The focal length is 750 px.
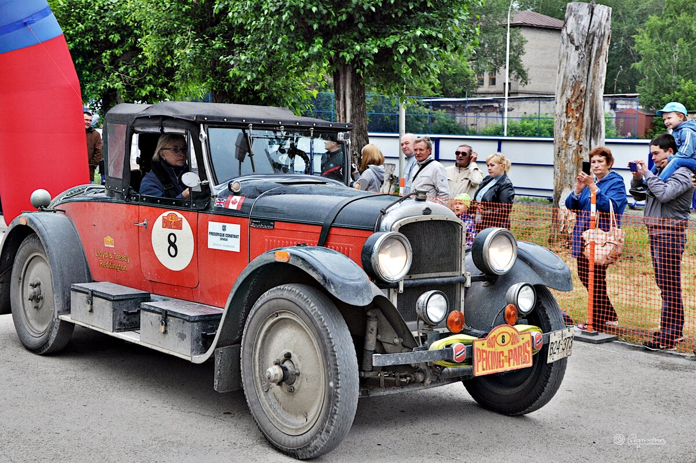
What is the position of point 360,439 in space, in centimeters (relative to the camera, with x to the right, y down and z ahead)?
(8, 130, 467)

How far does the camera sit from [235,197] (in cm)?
531

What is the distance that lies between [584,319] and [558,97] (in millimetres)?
5007

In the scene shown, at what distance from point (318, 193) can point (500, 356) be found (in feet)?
5.66

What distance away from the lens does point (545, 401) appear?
5.00 metres

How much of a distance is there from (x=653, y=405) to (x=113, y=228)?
4.43 meters

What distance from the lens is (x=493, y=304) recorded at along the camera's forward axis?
197 inches

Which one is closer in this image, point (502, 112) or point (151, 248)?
point (151, 248)

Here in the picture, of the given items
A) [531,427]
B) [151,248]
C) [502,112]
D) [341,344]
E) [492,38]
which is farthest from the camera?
[492,38]

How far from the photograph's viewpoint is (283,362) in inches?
178

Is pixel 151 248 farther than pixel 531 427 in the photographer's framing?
Yes

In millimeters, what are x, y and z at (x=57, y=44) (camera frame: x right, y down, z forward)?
(-3636, -2335, 9375)

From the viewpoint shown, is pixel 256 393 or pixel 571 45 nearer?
pixel 256 393

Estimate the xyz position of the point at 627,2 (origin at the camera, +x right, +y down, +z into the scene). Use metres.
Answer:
(26.19, -21.51, 70.19)

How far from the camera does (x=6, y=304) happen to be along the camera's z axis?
281 inches

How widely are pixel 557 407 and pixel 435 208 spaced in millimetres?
1775

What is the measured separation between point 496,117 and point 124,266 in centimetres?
3108

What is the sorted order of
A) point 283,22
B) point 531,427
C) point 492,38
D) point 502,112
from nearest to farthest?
point 531,427
point 283,22
point 502,112
point 492,38

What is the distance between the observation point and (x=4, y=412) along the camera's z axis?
5.05 meters

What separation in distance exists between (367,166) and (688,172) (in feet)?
11.4

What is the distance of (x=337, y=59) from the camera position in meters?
11.8

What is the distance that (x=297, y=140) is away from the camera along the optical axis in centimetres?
597

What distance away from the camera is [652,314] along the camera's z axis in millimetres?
8203
